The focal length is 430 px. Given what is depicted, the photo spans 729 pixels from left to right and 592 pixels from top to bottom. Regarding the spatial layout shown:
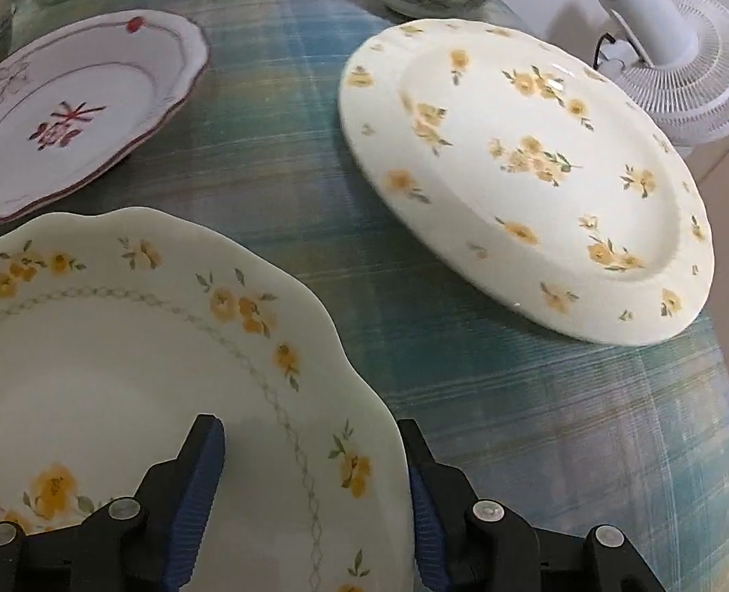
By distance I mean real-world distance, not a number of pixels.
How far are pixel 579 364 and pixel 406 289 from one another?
8.1 cm

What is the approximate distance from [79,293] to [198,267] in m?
0.049

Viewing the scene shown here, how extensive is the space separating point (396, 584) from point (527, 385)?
0.319ft

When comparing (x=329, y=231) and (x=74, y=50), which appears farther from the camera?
(x=74, y=50)

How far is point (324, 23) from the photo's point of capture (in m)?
0.255

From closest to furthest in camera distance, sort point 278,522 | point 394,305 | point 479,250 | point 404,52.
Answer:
1. point 278,522
2. point 479,250
3. point 394,305
4. point 404,52

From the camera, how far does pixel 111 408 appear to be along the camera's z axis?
116 millimetres

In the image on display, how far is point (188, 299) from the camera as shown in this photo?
0.123 m

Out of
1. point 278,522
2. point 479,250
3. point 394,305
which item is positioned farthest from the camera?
point 394,305

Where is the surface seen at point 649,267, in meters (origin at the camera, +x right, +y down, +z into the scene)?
(0.132, -0.015, 0.163)

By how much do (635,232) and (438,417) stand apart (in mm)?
144

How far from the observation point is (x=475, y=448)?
0.465 feet

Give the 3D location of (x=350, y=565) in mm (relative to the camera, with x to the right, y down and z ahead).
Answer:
(-1, 66, 89)

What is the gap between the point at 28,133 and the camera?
0.175 metres

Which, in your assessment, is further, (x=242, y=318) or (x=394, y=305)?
(x=394, y=305)

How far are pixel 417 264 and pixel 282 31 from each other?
0.196 meters

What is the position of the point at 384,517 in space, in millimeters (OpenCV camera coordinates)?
(6, 51, 89)

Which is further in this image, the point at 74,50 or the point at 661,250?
the point at 74,50

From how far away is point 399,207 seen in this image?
0.142m

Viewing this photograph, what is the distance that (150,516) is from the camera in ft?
0.214

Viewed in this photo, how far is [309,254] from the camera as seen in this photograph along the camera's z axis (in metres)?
0.166

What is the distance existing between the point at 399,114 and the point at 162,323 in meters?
0.124

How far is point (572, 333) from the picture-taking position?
0.131 m
